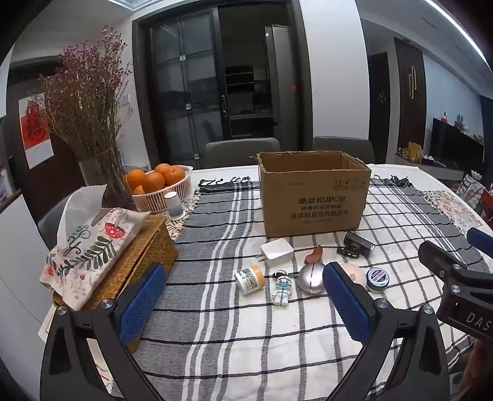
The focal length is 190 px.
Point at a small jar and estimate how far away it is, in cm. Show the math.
Pixel: (249, 280)
Edge pixels: (237, 285), (263, 275)
Span in the image = √((263 - 237)² + (285 - 275)²) = 28 px
Actual span ≈ 4.4 cm
Distance = focal length × actual span / span in the image = 190 × 4.4 / 28 = 29.9 cm
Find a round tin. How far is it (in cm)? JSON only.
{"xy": [377, 278], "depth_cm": 25.6}
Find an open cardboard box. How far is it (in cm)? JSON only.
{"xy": [314, 197], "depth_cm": 35.3}
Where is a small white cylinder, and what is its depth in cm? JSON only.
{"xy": [173, 204], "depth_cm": 49.0}
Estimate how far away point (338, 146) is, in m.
0.83
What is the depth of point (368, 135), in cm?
143.1
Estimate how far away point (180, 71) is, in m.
1.33
